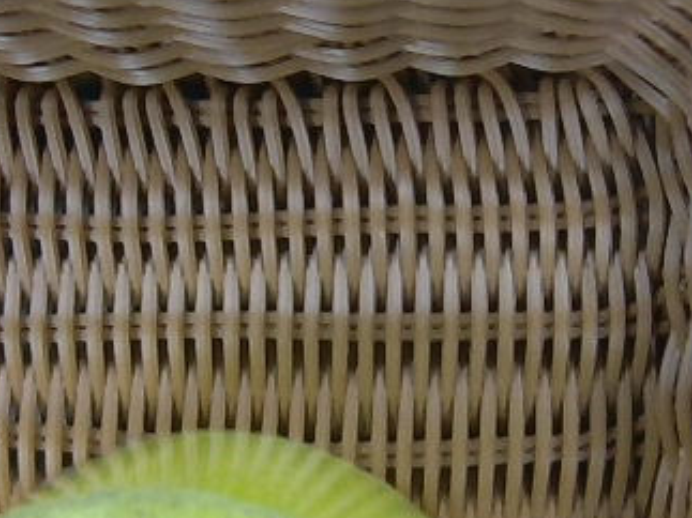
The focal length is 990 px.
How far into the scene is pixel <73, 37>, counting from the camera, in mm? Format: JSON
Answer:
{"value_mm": 180}
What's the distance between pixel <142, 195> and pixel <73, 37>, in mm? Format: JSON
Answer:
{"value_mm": 32}
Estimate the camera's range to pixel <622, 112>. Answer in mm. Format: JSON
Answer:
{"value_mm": 186}
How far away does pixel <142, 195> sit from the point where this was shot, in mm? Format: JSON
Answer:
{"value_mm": 195}
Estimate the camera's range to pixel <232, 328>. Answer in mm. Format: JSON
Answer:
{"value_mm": 191}
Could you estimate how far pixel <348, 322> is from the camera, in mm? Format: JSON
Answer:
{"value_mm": 189}
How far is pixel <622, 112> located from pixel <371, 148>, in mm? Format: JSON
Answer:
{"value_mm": 48}
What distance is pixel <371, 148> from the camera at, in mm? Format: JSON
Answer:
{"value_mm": 190}
